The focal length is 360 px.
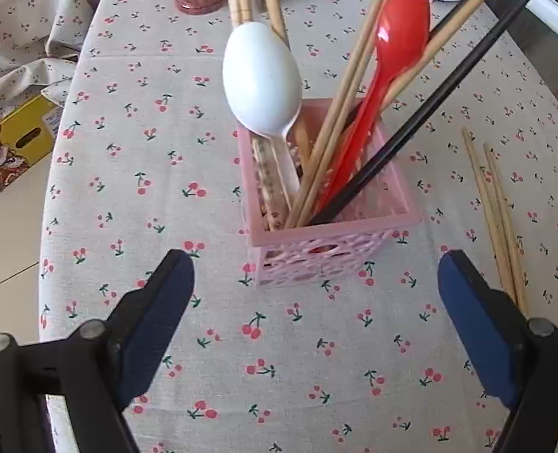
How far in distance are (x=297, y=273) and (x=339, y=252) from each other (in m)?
0.04

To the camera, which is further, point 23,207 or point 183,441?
point 23,207

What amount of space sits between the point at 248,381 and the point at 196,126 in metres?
0.20

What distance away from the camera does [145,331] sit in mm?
84

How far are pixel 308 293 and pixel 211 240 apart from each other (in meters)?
0.07

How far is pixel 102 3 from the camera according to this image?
1.068 feet

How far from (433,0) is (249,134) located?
0.44m

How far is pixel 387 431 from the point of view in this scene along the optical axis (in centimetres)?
20.2

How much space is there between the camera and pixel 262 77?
0.471 ft

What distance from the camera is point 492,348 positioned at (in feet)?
0.24

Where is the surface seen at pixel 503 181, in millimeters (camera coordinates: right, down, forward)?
(215, -36, 295)

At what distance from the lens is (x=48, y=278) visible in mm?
216

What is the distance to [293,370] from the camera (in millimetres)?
216

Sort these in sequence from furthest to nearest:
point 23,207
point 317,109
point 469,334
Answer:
point 23,207 > point 317,109 > point 469,334

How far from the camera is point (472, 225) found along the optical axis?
0.892ft

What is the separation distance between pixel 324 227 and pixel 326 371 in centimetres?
11.6

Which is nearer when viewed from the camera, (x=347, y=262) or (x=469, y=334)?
(x=469, y=334)

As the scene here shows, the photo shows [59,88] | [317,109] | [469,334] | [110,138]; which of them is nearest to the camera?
[469,334]

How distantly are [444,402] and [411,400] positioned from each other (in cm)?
2.6

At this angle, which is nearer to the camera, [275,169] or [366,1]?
[275,169]

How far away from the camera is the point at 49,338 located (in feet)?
0.66

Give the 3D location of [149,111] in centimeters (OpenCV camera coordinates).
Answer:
(-11.2, -9.3, 27.8)

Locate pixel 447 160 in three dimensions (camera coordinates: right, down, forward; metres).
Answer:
(0.153, -0.057, 0.297)
